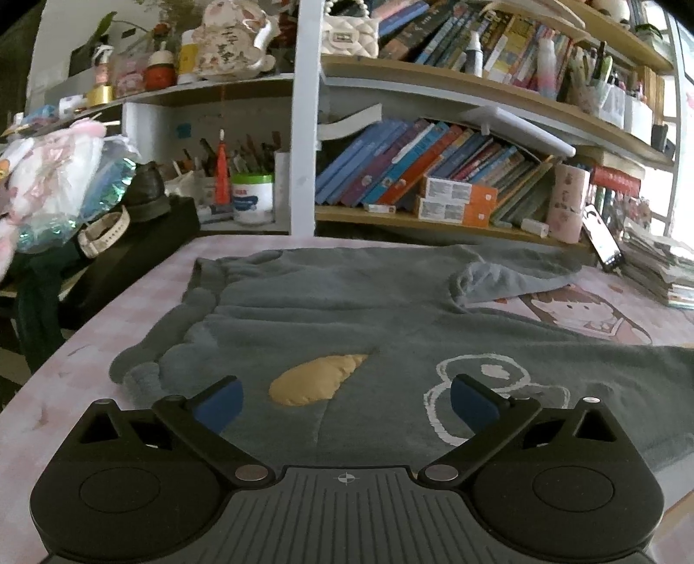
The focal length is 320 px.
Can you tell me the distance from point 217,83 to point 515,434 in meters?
0.680

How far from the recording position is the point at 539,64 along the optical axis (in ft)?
1.493

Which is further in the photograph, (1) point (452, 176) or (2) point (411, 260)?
(1) point (452, 176)

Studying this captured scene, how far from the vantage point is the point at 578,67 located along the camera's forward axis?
436 millimetres

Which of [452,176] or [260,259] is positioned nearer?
[260,259]

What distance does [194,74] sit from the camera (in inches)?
18.41

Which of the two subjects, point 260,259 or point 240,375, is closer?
point 240,375

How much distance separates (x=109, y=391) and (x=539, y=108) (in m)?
0.805

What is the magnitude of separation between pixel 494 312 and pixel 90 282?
48.0 centimetres

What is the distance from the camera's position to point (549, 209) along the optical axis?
0.583 meters

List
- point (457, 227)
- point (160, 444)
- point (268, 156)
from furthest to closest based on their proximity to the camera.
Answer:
point (268, 156), point (457, 227), point (160, 444)

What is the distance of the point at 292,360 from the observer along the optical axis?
22.8cm

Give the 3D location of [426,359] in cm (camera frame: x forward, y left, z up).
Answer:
(25.2, -6.3, -4.8)

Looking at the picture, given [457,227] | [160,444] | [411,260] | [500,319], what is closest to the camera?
[160,444]

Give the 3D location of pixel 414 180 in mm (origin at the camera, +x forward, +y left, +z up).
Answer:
(597, -132, 232)

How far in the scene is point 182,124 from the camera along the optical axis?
28.21 inches

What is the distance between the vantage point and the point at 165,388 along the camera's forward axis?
7.14 inches

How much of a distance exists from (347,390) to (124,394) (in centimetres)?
16.6

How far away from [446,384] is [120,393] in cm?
24.5

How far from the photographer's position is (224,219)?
25.38 inches

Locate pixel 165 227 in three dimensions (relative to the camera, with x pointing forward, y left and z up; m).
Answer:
(0.460, 0.296, 0.117)

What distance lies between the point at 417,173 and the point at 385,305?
1.283 ft

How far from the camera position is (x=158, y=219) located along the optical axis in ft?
1.502
